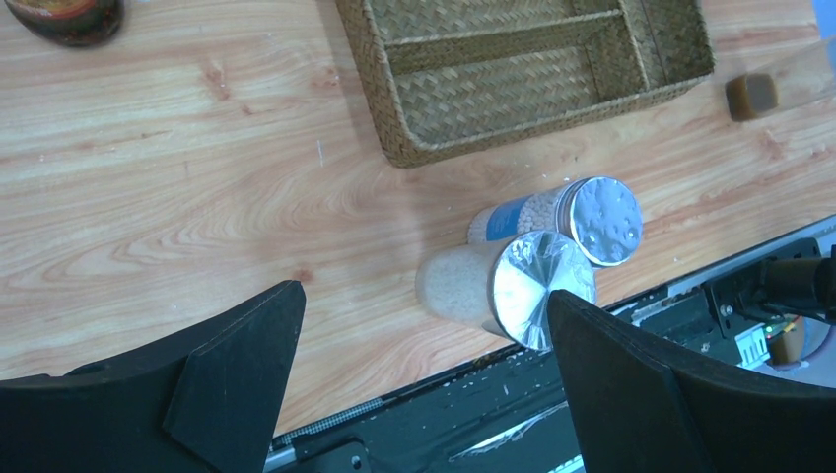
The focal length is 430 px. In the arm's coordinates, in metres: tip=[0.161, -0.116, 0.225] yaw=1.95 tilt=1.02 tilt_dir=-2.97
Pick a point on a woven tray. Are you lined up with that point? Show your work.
Woven tray: pixel (489, 73)
Going straight down, the gripper lands at: (345, 290)
Error right in the image ≈ 0.131 m
Error up in the image ≈ 0.213 m
Image right, in the arm's axes = (cos(yaw), sin(yaw)) = (cos(1.95), sin(1.95)) = (-0.370, 0.929)
Image up, in the arm's axes = (-sin(yaw), cos(yaw)) = (-0.929, -0.370)
Move = error right × image right + error up × image up = 0.131 × (-0.370, 0.929) + 0.213 × (-0.929, -0.370) = (-0.246, 0.043) m
Goal = tip + move = (0.161, -0.116) + (-0.246, 0.043) = (-0.085, -0.073) m
Distance to move = √((-0.246)² + 0.043²) = 0.250 m
Lined up (within 0.02 m)? 0.250 ≥ 0.02, so no
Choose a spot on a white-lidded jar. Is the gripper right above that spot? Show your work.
White-lidded jar: pixel (591, 209)
Going straight down, the gripper lands at: (345, 290)
Error right in the image ≈ 0.128 m
Error up in the image ≈ 0.051 m
Image right, in the arm's axes = (cos(yaw), sin(yaw)) = (cos(1.95), sin(1.95)) = (-0.370, 0.929)
Image up, in the arm's axes = (-sin(yaw), cos(yaw)) = (-0.929, -0.370)
Move = error right × image right + error up × image up = 0.128 × (-0.370, 0.929) + 0.051 × (-0.929, -0.370) = (-0.095, 0.100) m
Goal = tip + move = (0.161, -0.116) + (-0.095, 0.100) = (0.066, -0.016) m
Distance to move = √((-0.095)² + 0.100²) = 0.138 m
Lined up (within 0.02 m)? 0.138 ≥ 0.02, so no
